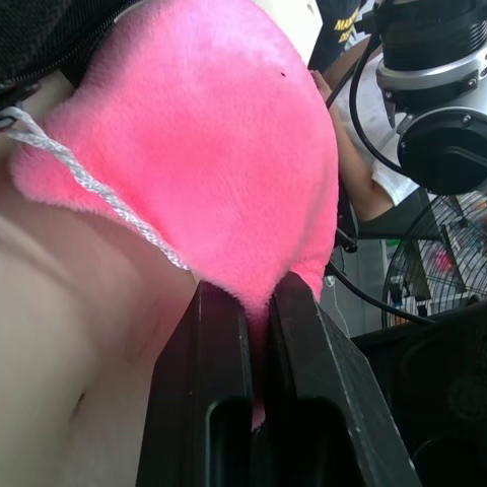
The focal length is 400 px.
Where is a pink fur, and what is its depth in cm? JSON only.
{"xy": [197, 114], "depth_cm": 8.5}
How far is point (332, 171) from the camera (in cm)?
10.2
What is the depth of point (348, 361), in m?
0.065
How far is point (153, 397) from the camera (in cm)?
6.2
